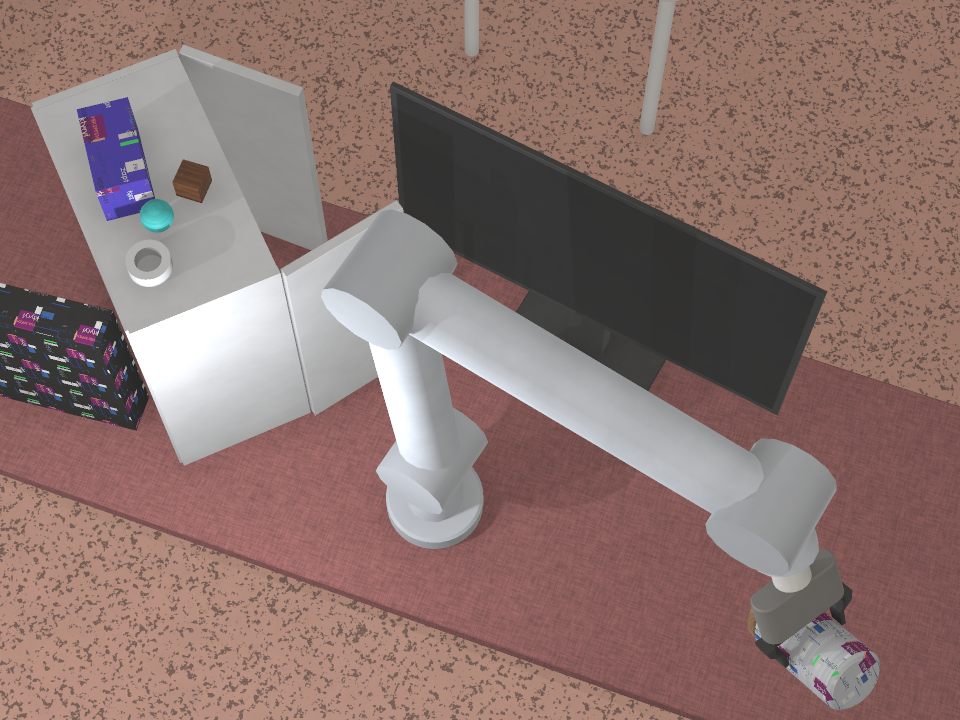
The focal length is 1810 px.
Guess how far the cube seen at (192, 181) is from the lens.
2.14 m
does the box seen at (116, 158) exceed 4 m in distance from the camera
nope
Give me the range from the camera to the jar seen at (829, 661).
2.01 m
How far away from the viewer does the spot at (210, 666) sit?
3.04 m
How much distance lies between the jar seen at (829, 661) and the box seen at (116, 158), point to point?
1.00 m
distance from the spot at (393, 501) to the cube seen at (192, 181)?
0.54 m
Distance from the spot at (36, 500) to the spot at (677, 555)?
1.27 m
